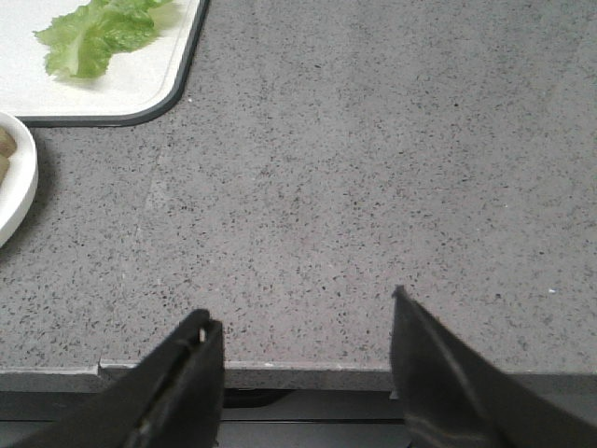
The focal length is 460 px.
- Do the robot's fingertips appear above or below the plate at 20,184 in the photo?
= below
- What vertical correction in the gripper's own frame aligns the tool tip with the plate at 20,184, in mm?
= down 26
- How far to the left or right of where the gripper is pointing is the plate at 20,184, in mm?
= left 201
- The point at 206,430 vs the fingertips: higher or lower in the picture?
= lower
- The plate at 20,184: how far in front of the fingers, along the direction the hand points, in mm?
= 217
